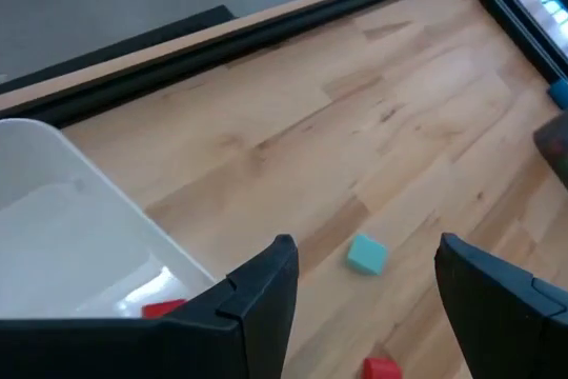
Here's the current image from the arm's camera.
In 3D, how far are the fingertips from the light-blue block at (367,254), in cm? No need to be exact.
Something like 23 cm.
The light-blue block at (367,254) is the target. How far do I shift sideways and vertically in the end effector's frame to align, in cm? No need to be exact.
The gripper should go 2 cm right and 11 cm down.
